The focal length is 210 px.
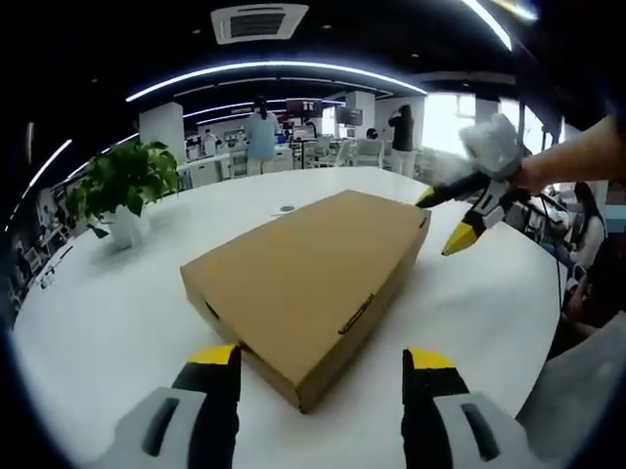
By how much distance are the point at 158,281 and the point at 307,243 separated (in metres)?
0.29

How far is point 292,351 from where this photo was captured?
0.317 feet

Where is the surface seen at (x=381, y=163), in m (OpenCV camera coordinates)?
(0.989, -1.525, 3.109)

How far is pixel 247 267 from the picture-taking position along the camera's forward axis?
0.16 meters

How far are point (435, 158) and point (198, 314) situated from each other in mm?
4919

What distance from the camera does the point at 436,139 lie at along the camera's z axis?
149.70 inches

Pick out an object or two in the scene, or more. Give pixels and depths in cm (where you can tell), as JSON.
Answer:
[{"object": "potted plant", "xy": [120, 191]}, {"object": "round white table", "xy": [108, 322]}, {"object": "closed brown cardboard shoe box", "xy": [308, 278], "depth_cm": 14.6}]

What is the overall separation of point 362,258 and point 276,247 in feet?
0.25

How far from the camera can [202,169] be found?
2439 mm

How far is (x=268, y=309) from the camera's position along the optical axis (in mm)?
120

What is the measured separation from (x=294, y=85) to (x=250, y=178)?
5255 millimetres

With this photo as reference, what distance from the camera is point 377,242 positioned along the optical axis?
0.20 metres

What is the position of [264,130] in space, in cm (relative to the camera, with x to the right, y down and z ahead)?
(-73.7, -157.7, 219.2)

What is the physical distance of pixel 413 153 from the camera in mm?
3099

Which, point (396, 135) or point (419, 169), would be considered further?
point (419, 169)

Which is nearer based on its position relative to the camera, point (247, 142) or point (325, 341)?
point (325, 341)

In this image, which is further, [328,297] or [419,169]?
[419,169]

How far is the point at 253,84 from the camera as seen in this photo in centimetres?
365.9
